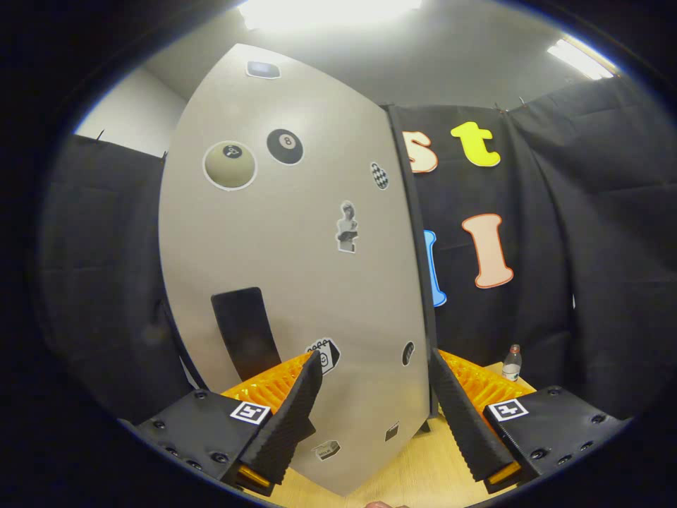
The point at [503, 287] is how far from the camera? The depth at the point at [503, 287] is 68.8 centimeters.
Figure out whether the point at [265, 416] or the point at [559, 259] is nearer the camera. From the camera's viewpoint, the closer of the point at [559, 259] and the point at [265, 416] is the point at [265, 416].
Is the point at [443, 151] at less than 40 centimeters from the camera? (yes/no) no
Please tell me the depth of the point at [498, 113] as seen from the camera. The point at [498, 113] appears at a camera distance of 73.1 centimeters.
